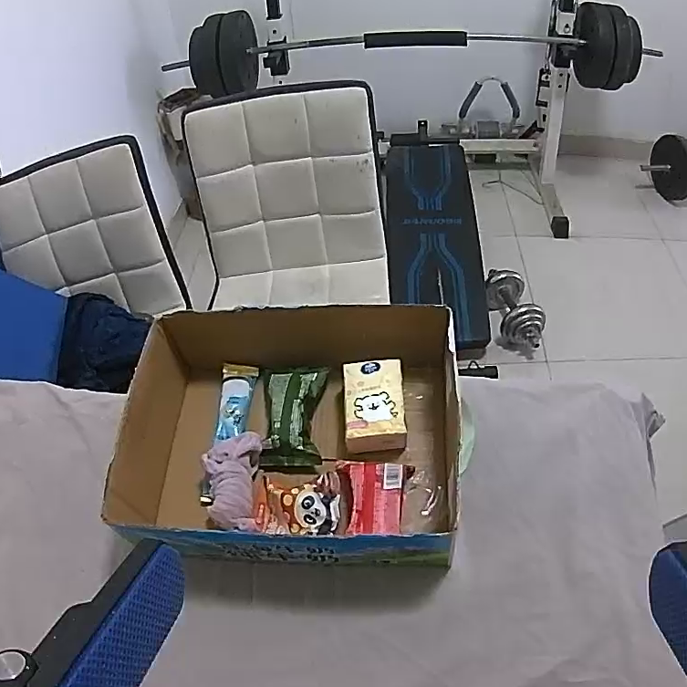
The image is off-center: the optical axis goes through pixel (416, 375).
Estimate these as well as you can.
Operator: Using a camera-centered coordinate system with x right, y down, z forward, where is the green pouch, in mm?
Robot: (-131, 33, 563)
